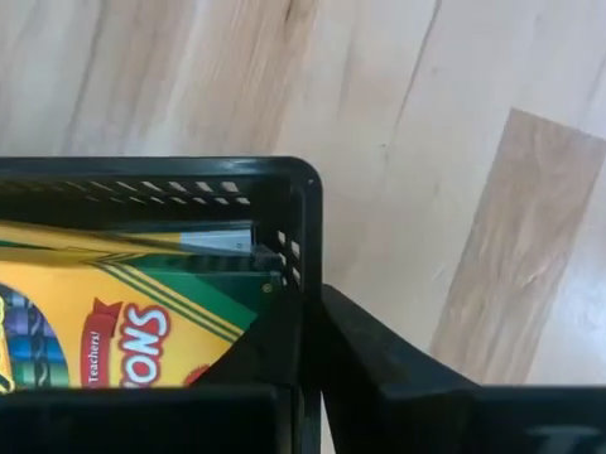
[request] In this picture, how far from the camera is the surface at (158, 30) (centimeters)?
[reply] 14.9 centimeters
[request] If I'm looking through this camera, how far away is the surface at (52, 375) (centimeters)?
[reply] 10.6 centimeters
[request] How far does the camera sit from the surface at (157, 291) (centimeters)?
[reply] 10.7 centimeters
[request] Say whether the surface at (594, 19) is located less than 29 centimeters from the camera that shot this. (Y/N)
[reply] Y
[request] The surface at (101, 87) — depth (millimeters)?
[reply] 147 millimeters
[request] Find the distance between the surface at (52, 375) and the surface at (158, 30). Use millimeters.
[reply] 123 millimeters
